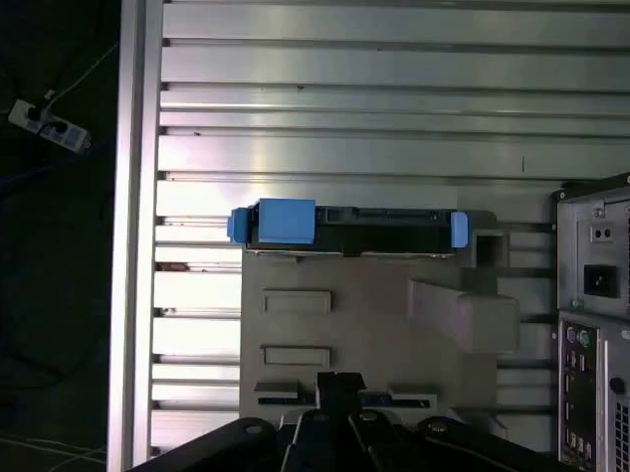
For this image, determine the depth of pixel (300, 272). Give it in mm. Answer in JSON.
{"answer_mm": 332}
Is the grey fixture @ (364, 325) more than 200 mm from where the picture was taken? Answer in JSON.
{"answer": true}
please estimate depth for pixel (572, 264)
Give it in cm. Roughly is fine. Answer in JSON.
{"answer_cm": 33}
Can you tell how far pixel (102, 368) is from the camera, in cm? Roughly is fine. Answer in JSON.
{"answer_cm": 116}
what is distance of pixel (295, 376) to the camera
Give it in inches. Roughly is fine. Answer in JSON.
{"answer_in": 13}
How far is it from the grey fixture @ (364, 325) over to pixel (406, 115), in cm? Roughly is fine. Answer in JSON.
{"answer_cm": 19}
